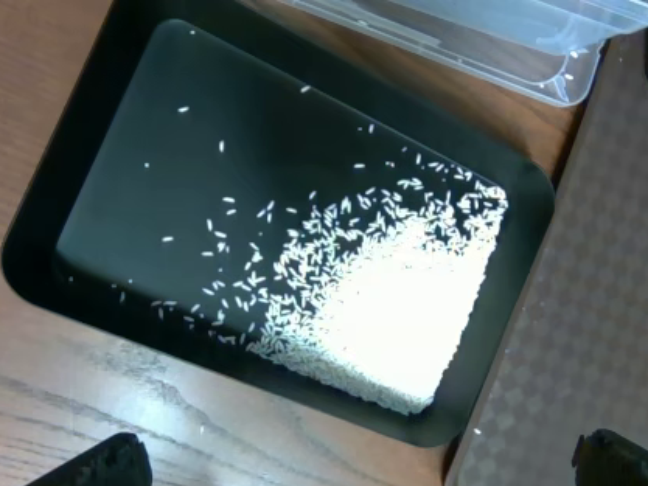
if the hand moves 0.16 m straight ahead, does it still fall short of the black tray at column 229, row 67
(yes/no) -> Yes
Looking at the image, does the black tray at column 229, row 67 sit to the right of the end effector? (yes/no) -> No
Homework: given the wrist camera view, must the robot's hand move up or down to point directly at the black tray at column 229, row 67? -> up
